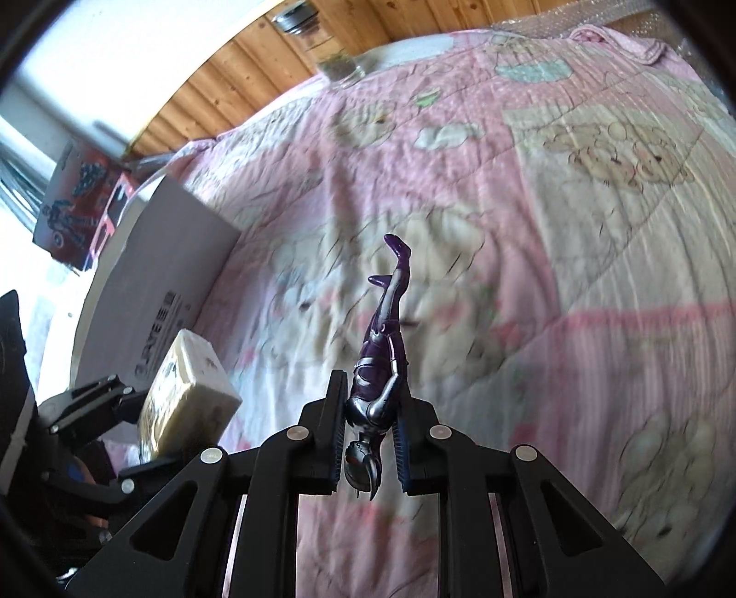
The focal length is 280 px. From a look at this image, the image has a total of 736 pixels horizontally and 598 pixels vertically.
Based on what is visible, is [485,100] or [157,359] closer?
[485,100]

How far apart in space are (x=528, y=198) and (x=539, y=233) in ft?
0.102

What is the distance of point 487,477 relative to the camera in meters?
0.061

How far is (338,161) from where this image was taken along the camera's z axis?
0.270 meters

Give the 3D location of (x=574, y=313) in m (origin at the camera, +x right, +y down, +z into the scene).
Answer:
(0.113, 0.005, 0.123)

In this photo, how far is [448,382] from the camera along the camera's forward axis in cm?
14.3

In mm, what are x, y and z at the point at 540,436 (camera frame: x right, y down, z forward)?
(87, 64, 109)

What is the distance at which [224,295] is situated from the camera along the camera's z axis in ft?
0.897

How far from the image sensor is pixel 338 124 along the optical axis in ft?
1.039

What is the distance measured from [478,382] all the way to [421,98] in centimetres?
31.2

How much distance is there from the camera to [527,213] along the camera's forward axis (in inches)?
6.18

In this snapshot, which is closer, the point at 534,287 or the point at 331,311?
the point at 534,287

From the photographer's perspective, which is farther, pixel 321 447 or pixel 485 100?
pixel 485 100

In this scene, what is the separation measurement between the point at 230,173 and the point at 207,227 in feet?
0.759

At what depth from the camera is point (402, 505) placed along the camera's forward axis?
0.125 metres

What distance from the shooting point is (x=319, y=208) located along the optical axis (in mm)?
253

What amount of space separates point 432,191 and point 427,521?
21.8cm

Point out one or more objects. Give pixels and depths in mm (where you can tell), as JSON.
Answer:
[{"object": "jar", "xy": [321, 41]}, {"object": "white cardboard box", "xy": [152, 294], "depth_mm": 235}, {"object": "quilt", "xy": [528, 229], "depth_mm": 153}]
